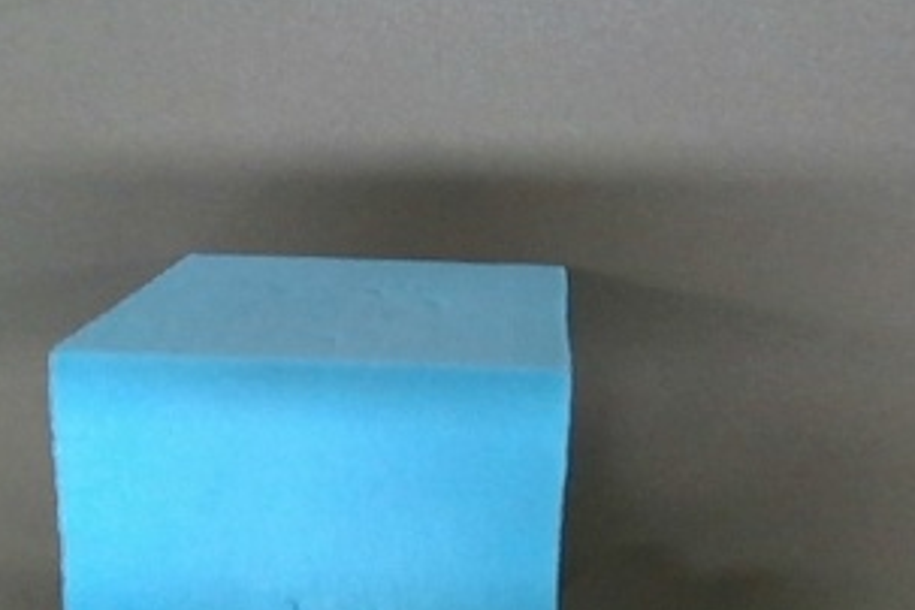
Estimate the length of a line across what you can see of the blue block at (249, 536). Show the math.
Actual size ≈ 5.7 cm
Opposite edges: (62, 531), (558, 545)
Size in the image = sqrt((558 - 62)^2 + (545 - 531)^2) = 496 px
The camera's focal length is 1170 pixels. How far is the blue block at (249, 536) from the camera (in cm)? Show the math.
Distance from the camera = focal length * actual size / size in the image = 1170 * 5.7 / 496 = 13.4 cm
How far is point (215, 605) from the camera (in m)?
0.14
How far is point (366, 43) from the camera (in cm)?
18.4
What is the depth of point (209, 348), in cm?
13.5
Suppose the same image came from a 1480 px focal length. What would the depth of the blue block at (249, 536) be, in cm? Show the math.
Distance from the camera = focal length * actual size / size in the image = 1480 * 5.7 / 496 = 17.0 cm
